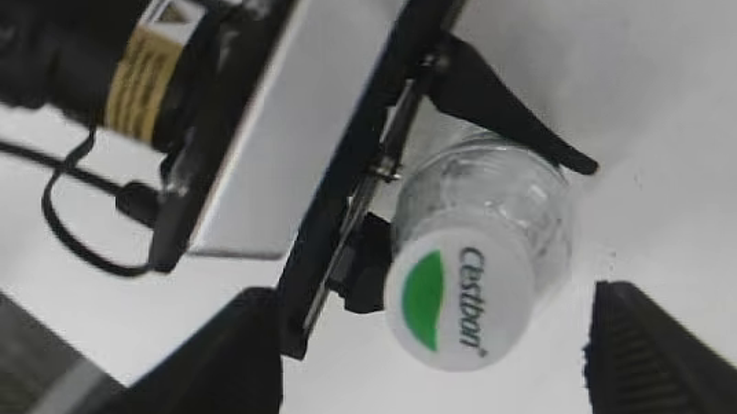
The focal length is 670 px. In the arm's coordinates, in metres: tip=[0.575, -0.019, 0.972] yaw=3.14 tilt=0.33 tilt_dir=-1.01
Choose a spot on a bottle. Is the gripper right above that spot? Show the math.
Bottle: at (509, 198)
Spot straight below the gripper: (452, 302)
Gap right in the image ≈ 0.008 m
Gap up in the image ≈ 0.013 m
Image right, in the arm's axes = (cos(yaw), sin(yaw)) = (cos(3.14), sin(3.14)) = (-1.000, 0.002)
Image up, in the arm's axes = (-sin(yaw), cos(yaw)) = (-0.002, -1.000)
Move = gap right · image right + gap up · image up = 0.008 · (-1.000, 0.002) + 0.013 · (-0.002, -1.000) = (-0.008, -0.013) m
Target = tip + move = (0.575, -0.019) + (-0.008, -0.013) = (0.567, -0.032) m
Distance to move = √((-0.008)² + (-0.013)²) = 0.015 m
Lined up (within 0.02 m)? 0.015 < 0.02, so yes
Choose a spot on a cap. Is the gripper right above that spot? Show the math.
Cap: at (457, 299)
Spot straight below the gripper: (452, 302)
Gap right in the image ≈ 0.001 m
Gap up in the image ≈ 0.001 m
Image right, in the arm's axes = (cos(yaw), sin(yaw)) = (cos(3.14), sin(3.14)) = (-1.000, 0.002)
Image up, in the arm's axes = (-sin(yaw), cos(yaw)) = (-0.002, -1.000)
Move = gap right · image right + gap up · image up = 0.001 · (-1.000, 0.002) + 0.001 · (-0.002, -1.000) = (-0.001, -0.001) m
Target = tip + move = (0.575, -0.019) + (-0.001, -0.001) = (0.574, -0.020) m
Distance to move = √((-0.001)² + (-0.001)²) = 0.001 m
Lined up (within 0.02 m)? 0.001 < 0.02, so yes
